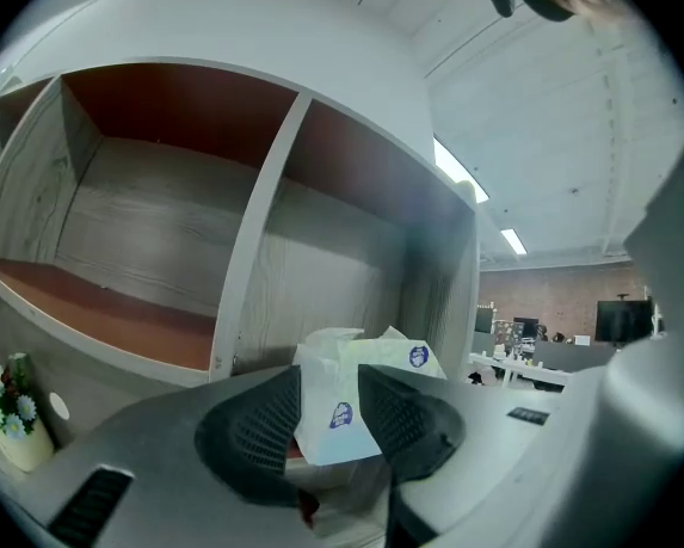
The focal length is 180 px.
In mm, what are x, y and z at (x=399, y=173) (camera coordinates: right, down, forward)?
(67, -116, 189)

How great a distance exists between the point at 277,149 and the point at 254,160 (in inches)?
5.53

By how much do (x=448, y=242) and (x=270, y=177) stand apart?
25.6 centimetres

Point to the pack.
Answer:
(363, 356)

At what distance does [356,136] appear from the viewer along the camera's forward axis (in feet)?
0.486

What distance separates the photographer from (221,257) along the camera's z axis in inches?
7.55

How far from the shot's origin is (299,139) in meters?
0.156

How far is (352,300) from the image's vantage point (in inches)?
10.76

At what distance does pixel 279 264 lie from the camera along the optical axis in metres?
0.224

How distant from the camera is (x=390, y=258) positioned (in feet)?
1.022

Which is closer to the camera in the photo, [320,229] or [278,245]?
[278,245]

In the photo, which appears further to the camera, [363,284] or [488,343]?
[488,343]

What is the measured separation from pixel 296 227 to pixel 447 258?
0.730 feet

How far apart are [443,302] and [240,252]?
258mm

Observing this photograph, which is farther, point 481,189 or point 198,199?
point 481,189

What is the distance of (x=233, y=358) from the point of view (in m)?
0.083

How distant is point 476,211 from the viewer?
22.0 centimetres

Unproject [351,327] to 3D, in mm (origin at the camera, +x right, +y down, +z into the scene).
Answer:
(15, 83, 271)
